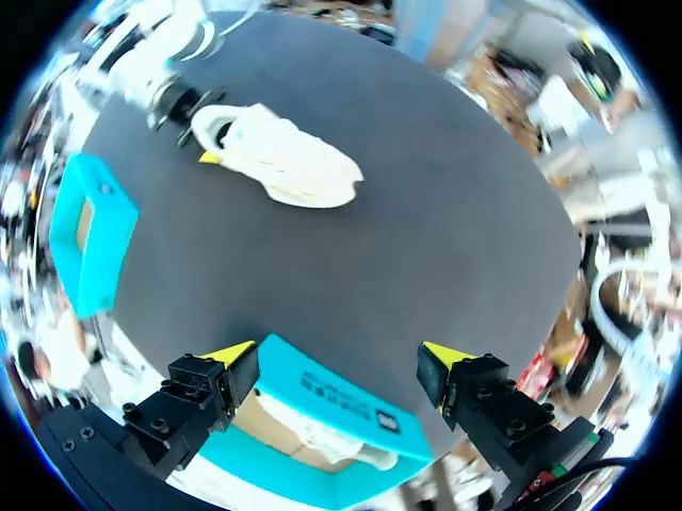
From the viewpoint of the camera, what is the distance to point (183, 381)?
6.3cm

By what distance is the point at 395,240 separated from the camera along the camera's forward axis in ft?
1.201

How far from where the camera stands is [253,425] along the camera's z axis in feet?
1.268

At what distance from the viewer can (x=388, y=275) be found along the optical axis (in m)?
0.370

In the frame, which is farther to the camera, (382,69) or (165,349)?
(165,349)

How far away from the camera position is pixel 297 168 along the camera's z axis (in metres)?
0.273

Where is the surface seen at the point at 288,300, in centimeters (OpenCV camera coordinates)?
(-8.7, 6.8, 37.2)

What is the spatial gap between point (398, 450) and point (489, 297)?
1.089 feet

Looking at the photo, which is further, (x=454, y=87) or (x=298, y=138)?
(x=454, y=87)

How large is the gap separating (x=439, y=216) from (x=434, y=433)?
0.515m

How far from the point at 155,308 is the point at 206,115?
409mm

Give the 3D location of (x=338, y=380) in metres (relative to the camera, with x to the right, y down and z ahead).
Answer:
(-0.002, 0.215, 0.364)

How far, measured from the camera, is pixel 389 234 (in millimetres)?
365

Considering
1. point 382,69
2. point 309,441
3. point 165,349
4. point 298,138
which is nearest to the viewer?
point 298,138

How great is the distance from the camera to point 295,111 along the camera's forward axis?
1.134 ft

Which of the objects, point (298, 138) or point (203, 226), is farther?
point (203, 226)

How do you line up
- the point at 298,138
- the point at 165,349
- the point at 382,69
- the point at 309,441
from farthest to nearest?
the point at 165,349 → the point at 382,69 → the point at 309,441 → the point at 298,138

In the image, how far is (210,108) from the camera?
0.243 metres

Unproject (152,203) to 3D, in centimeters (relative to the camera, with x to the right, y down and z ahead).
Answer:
(-40.6, -12.4, 35.5)

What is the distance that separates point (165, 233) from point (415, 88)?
1.936ft

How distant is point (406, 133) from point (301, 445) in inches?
27.53

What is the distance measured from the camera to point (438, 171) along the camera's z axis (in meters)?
0.357

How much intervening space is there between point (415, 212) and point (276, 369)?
33.3 cm
